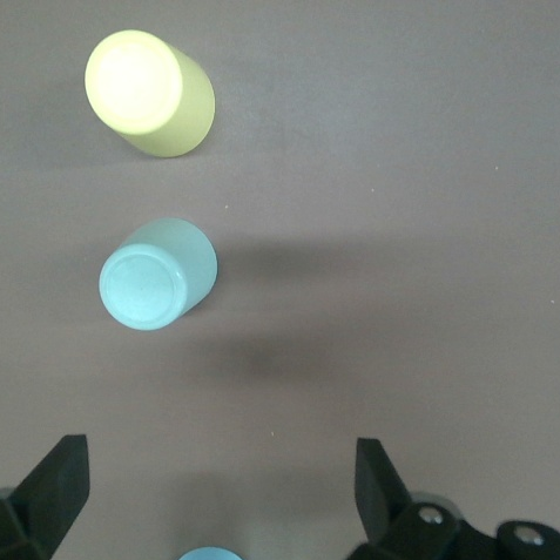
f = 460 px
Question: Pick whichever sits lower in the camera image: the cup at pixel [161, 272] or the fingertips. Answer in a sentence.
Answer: The fingertips are lower in the camera image.

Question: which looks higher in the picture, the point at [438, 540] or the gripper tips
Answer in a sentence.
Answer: In the picture, the gripper tips appear higher than the point at [438, 540].

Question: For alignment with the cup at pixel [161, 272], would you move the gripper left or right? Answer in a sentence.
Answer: Pretty sure it's left.

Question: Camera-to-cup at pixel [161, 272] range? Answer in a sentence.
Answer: It's about 11.0 inches away.

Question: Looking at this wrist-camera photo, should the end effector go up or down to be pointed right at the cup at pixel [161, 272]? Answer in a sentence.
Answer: Go up to aim at the cup at pixel [161, 272].

